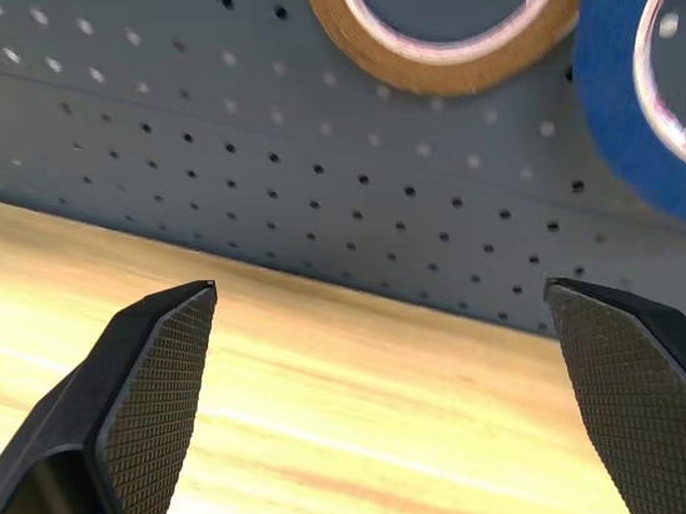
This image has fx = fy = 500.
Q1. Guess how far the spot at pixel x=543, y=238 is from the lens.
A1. approx. 239 mm

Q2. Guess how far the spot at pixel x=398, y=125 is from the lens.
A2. approx. 211 mm

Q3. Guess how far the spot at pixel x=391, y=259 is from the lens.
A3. approx. 275 mm

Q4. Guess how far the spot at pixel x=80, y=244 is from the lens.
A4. approx. 298 mm

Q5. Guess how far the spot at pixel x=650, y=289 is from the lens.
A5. approx. 244 mm

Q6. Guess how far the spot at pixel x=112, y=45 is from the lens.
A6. approx. 216 mm

